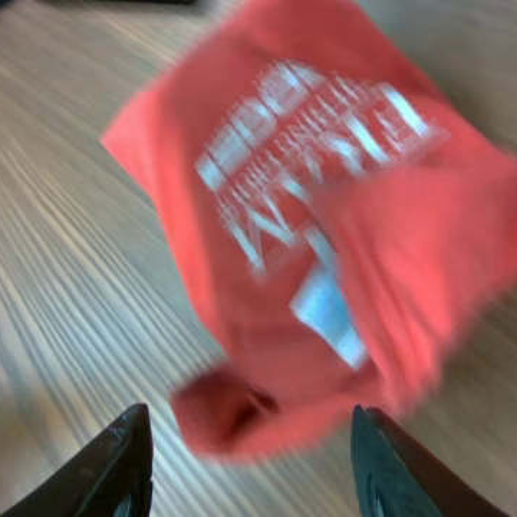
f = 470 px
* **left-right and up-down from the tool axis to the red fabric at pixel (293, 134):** 13 mm to the right and 35 mm up
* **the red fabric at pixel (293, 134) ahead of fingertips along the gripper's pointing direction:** 138 mm
